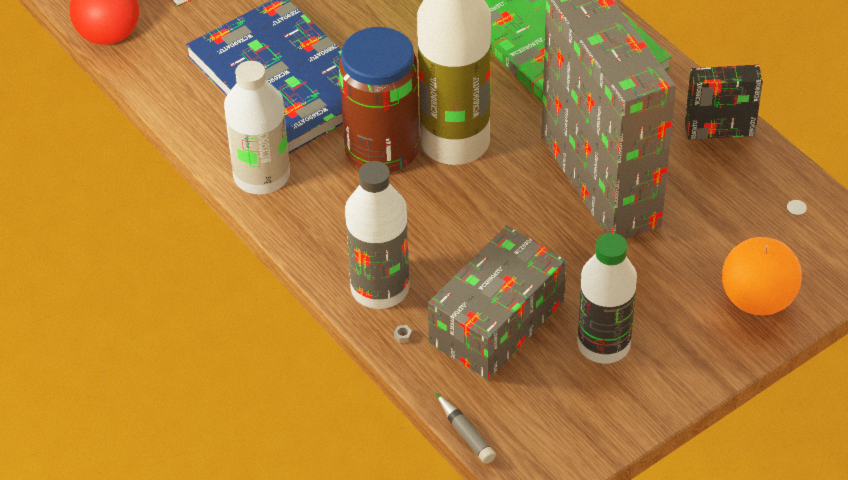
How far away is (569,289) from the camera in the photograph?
2210mm

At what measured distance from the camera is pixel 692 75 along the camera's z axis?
7.500 ft

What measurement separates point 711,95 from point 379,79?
363mm

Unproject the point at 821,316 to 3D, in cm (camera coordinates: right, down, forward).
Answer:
(40.4, 7.8, 218.2)

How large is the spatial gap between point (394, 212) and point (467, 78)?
0.656ft

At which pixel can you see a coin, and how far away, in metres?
(796, 207), 2.274 metres

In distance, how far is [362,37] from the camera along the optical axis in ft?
7.35

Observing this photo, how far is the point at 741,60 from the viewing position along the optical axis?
373.1cm

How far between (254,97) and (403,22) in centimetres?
31.8

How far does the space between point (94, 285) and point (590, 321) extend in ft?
4.90

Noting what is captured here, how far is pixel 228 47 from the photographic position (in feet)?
7.95

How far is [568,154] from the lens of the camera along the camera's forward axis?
2.28m

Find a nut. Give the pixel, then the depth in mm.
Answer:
(403, 330), 2175 mm

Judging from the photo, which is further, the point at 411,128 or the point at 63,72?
the point at 63,72

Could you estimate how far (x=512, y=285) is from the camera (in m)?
2.13

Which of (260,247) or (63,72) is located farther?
(63,72)

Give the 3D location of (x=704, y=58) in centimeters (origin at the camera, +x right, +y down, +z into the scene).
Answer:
(48.8, -31.6, 373.6)

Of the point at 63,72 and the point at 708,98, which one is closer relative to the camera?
the point at 708,98

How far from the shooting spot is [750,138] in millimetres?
2343
